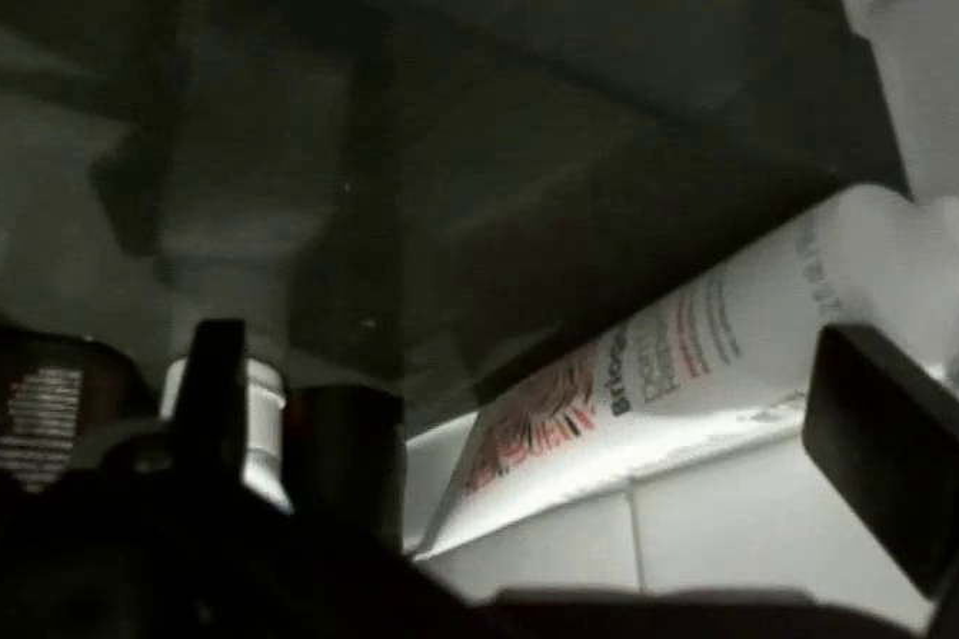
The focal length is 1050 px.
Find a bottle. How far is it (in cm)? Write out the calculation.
Position in the image: (682, 389)
Edge pixels: (670, 294), (731, 450)
Size in pixels = sqrt((731 - 670)^2 + (450 - 294)^2) = 168 px
True size ≈ 2.9 cm
Depth = focal length * true size / size in pixels = 1050 * 2.9 / 168 = 18.1 cm
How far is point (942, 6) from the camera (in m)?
0.183
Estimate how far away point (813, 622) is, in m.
0.093
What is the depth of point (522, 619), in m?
0.089
